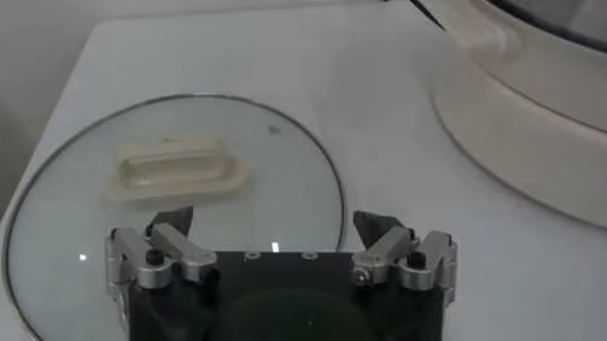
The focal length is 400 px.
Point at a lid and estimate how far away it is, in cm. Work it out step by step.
Location: (281, 215)
Endpoints: (4, 275), (316, 142)
Apparent size = sqrt((316 - 4)^2 + (275 - 142)^2) = 339 px
True size: about 28.0 cm
Distance from the camera = focal length * true size / apparent size = 400 * 28.0 / 339 = 33.0 cm
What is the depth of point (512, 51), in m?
0.292
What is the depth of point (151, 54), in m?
0.521
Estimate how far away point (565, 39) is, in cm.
26.2
